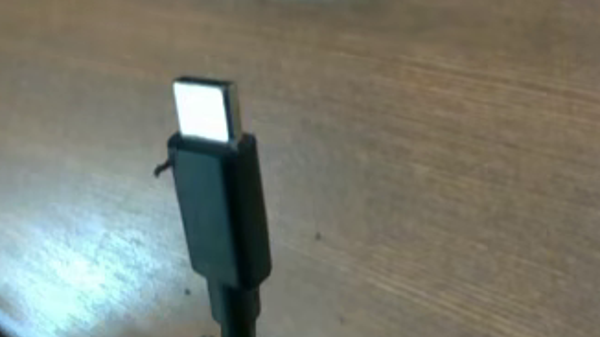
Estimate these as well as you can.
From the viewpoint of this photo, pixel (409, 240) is 27.8 cm away.
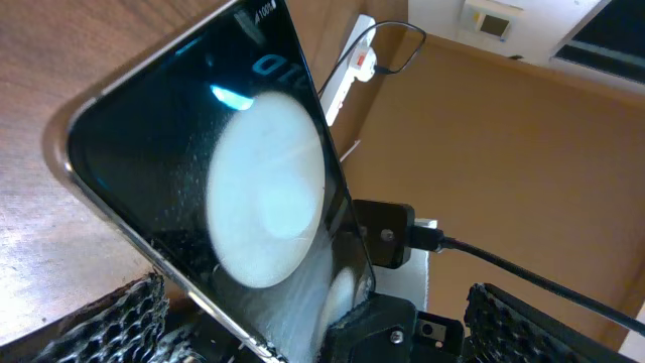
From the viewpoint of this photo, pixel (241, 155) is 8.0 cm away.
